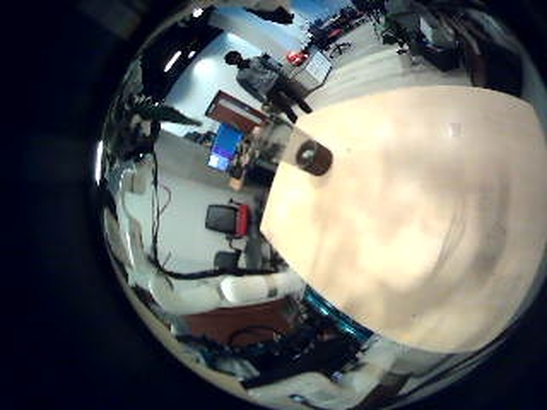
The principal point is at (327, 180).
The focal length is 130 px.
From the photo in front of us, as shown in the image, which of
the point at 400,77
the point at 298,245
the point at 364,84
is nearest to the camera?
the point at 298,245

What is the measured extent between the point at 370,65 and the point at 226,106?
3851mm

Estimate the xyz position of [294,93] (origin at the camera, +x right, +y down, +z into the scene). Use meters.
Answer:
(-0.485, -1.266, 1.597)

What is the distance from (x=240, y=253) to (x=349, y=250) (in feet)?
5.520

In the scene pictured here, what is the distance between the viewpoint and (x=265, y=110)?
312.9 centimetres

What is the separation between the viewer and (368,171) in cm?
36.5

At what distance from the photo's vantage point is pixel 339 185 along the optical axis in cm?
42.0

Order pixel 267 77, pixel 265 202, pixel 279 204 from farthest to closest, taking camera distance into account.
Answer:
pixel 265 202, pixel 267 77, pixel 279 204

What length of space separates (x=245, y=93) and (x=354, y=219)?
4.505 metres

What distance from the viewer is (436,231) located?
0.211 metres

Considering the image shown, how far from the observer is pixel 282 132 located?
1.047 ft

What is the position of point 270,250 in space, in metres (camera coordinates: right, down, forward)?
(-0.831, 1.010, 1.615)

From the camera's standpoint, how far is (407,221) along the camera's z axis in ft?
0.853

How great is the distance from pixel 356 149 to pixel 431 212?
0.949 ft

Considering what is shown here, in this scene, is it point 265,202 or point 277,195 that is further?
point 265,202

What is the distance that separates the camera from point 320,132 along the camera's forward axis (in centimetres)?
57.5

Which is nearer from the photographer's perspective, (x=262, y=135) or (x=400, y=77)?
(x=262, y=135)

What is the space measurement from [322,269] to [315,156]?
0.368 meters

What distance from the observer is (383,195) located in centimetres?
31.6

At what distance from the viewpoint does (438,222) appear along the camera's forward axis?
8.42 inches

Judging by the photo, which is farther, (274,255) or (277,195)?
(274,255)

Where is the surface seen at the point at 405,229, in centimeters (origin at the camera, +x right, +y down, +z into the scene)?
(17.9, 11.4, 25.6)

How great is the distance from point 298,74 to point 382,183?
112.20 inches
